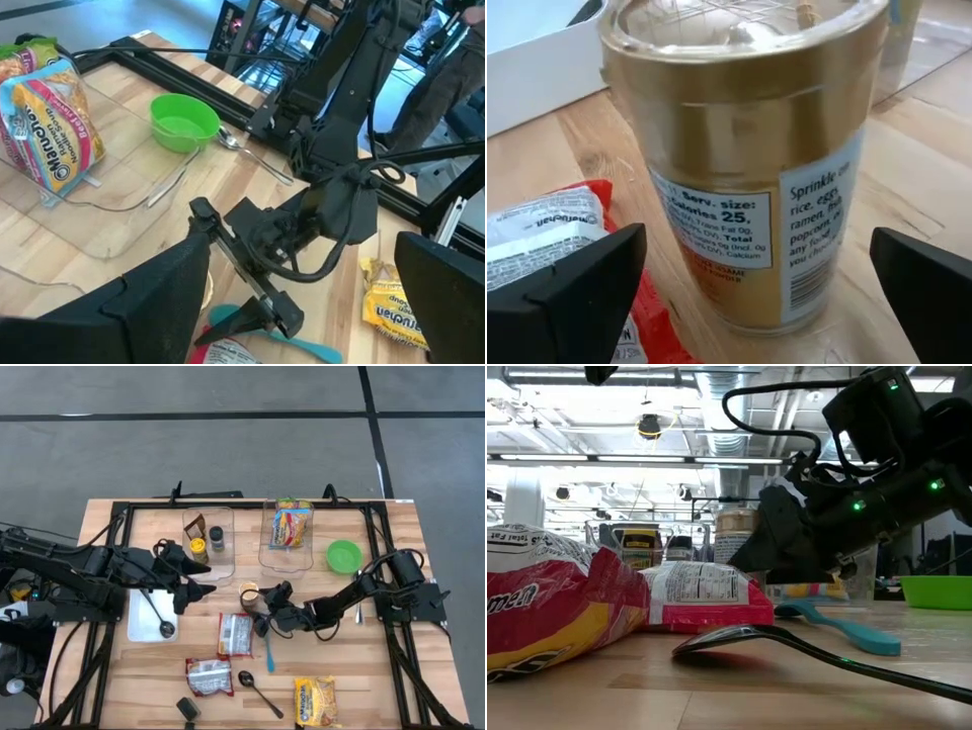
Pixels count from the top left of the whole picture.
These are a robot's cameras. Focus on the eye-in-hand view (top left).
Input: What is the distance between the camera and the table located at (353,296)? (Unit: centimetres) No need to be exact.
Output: 49
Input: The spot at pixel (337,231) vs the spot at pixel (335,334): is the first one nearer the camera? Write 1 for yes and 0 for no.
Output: 1
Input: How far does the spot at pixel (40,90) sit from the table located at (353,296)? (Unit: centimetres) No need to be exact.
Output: 49
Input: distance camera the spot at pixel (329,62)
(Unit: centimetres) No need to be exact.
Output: 52
